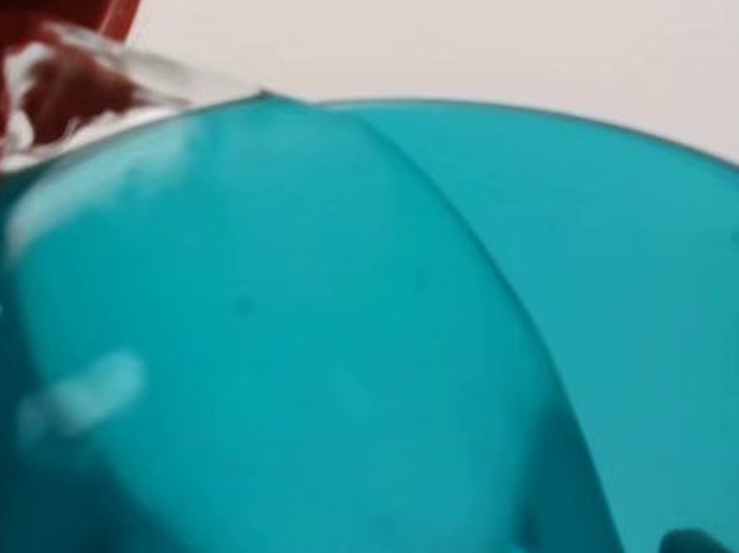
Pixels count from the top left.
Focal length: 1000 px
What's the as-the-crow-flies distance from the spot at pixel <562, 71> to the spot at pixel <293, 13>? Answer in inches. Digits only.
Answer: 4
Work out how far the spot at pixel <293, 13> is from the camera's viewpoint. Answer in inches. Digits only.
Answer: 9
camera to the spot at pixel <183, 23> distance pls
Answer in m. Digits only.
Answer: 0.22
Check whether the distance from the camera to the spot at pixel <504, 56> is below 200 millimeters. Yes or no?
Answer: no
